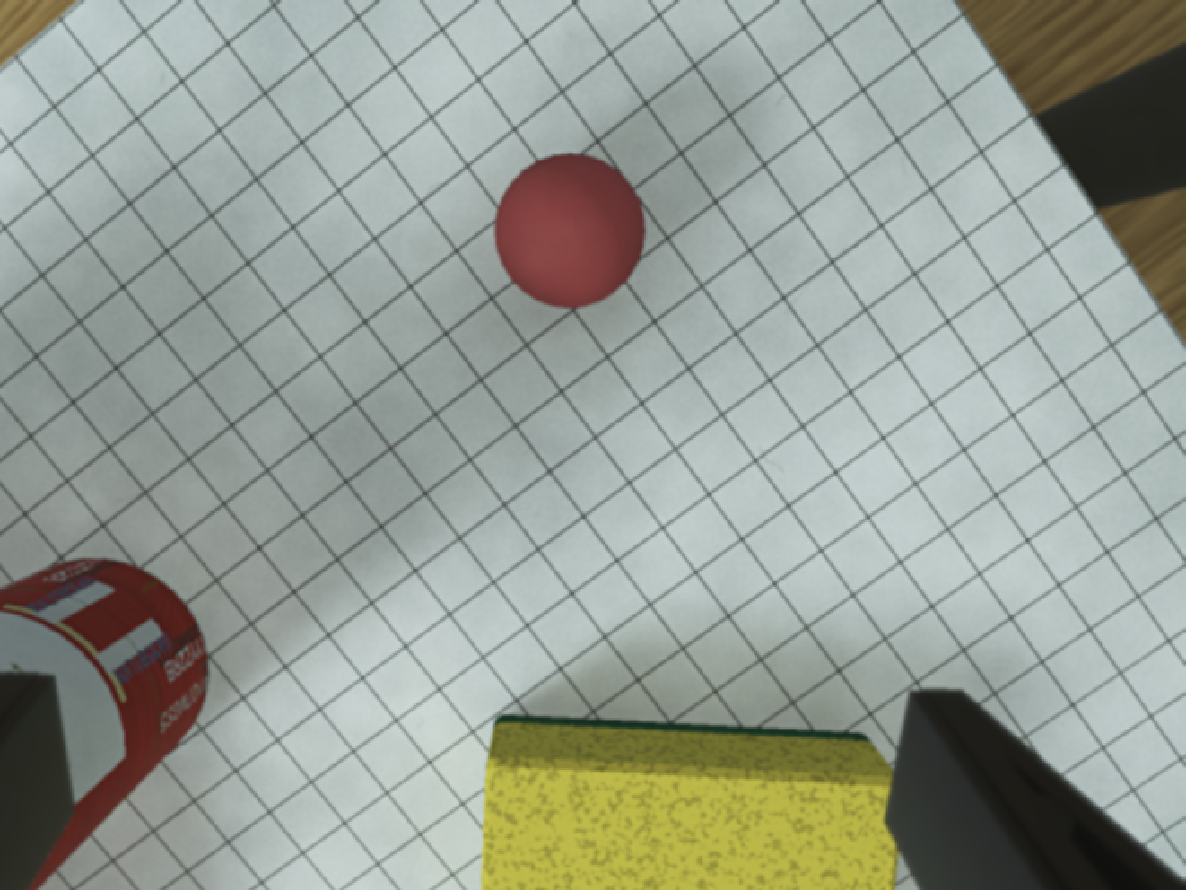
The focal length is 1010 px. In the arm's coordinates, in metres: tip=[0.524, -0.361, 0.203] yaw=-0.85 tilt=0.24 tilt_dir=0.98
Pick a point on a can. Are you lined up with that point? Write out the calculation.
Can: pixel (101, 666)
Where the gripper would land: (536, 488)
Error right in the image ≈ -0.102 m
Error up in the image ≈ -0.038 m
Image right, in the arm's axes = (cos(yaw), sin(yaw)) = (cos(-0.85), sin(-0.85)) = (0.660, -0.751)
Image up, in the arm's axes = (-sin(yaw), cos(yaw)) = (0.751, 0.660)
Move = error right × image right + error up × image up = -0.102 × (0.660, -0.751) + (-0.038) × (0.751, 0.660) = (-0.096, 0.052) m
Target = tip + move = (0.524, -0.361) + (-0.096, 0.052) = (0.428, -0.309) m
Distance to move = √((-0.096)² + 0.052²) = 0.109 m
Lined up (within 0.02 m)? 0.109 ≥ 0.02, so no
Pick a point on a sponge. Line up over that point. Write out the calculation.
Sponge: pixel (682, 847)
Where the gripper would land: (536, 488)
Error right in the image ≈ 0.044 m
Error up in the image ≈ -0.093 m
Image right, in the arm's axes = (cos(yaw), sin(yaw)) = (cos(-0.85), sin(-0.85)) = (0.660, -0.751)
Image up, in the arm's axes = (-sin(yaw), cos(yaw)) = (0.751, 0.660)
Move = error right × image right + error up × image up = 0.044 × (0.660, -0.751) + (-0.093) × (0.751, 0.660) = (-0.041, -0.094) m
Target = tip + move = (0.524, -0.361) + (-0.041, -0.094) = (0.483, -0.455) m
Distance to move = √((-0.041)² + (-0.094)²) = 0.103 m
Lined up already (within 0.02 m)? 0.103 ≥ 0.02, so no
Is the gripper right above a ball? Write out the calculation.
Ball: pixel (569, 230)
Where the gripper would land: (536, 488)
Error right in the image ≈ 0.008 m
Error up in the image ≈ 0.069 m
Image right, in the arm's axes = (cos(yaw), sin(yaw)) = (cos(-0.85), sin(-0.85)) = (0.660, -0.751)
Image up, in the arm's axes = (-sin(yaw), cos(yaw)) = (0.751, 0.660)
Move = error right × image right + error up × image up = 0.008 × (0.660, -0.751) + 0.069 × (0.751, 0.660) = (0.057, 0.040) m
Target = tip + move = (0.524, -0.361) + (0.057, 0.040) = (0.581, -0.321) m
Distance to move = √(0.057² + 0.040²) = 0.070 m
Lined up (within 0.02 m)? 0.070 ≥ 0.02, so no
